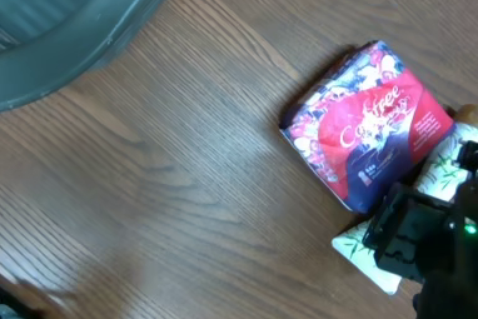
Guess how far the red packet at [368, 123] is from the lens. 37.6 centimetres.
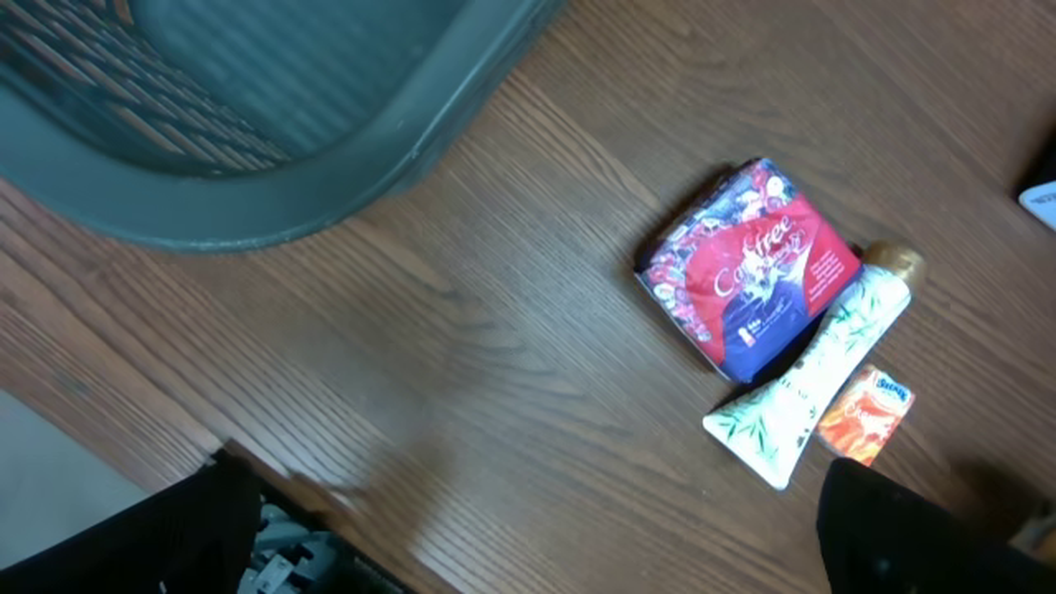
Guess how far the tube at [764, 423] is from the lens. 40.4 centimetres.
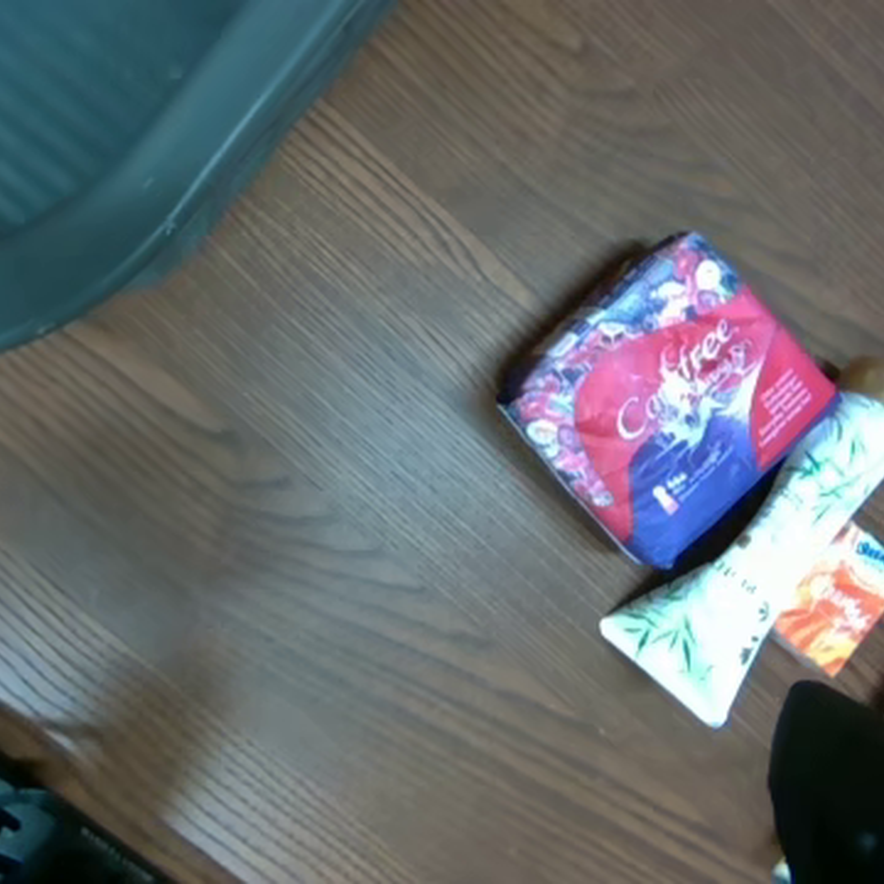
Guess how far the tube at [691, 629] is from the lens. 40.4 centimetres.
